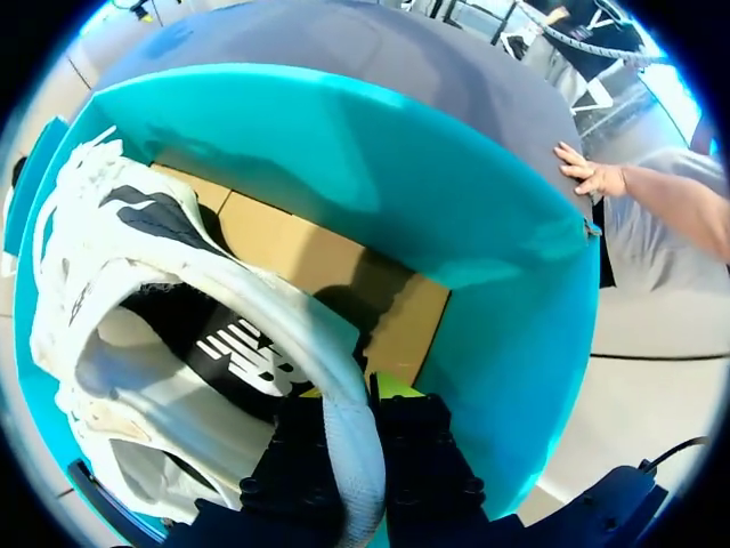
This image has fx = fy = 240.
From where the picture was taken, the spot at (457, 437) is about 0.10 m away.
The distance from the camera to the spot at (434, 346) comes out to 0.18 m.
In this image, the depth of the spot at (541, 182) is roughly 0.06 m.
